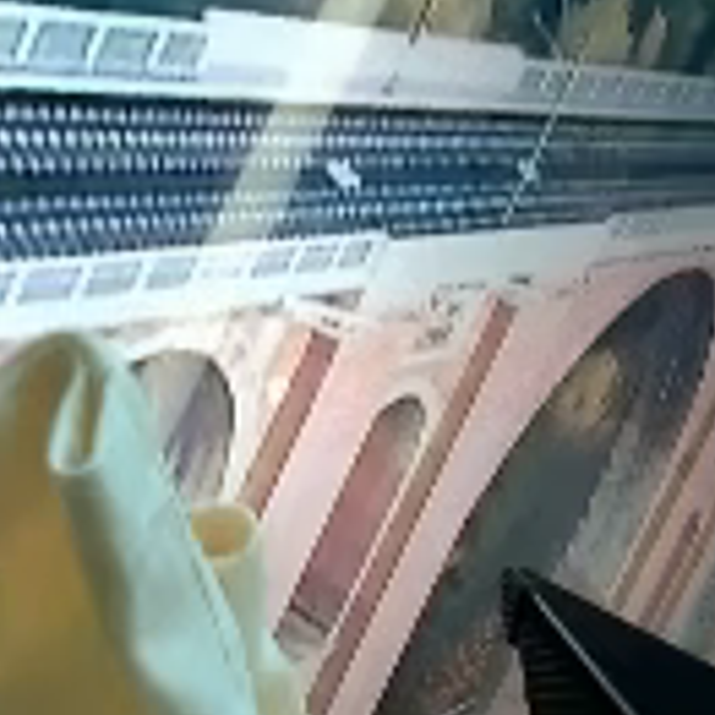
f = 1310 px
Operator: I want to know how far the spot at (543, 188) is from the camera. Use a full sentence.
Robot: Measured from the camera, the spot at (543, 188) is 28.9 cm away.
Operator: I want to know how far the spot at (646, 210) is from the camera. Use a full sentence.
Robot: Measured from the camera, the spot at (646, 210) is 33.2 cm away.
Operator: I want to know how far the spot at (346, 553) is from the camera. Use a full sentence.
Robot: Measured from the camera, the spot at (346, 553) is 27.7 cm away.
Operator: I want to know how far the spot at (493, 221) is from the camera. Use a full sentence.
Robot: Measured from the camera, the spot at (493, 221) is 27.8 cm away.
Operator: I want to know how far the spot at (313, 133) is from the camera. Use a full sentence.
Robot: Measured from the camera, the spot at (313, 133) is 22.5 cm away.
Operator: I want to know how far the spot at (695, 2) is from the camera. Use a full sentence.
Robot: Measured from the camera, the spot at (695, 2) is 31.4 cm away.
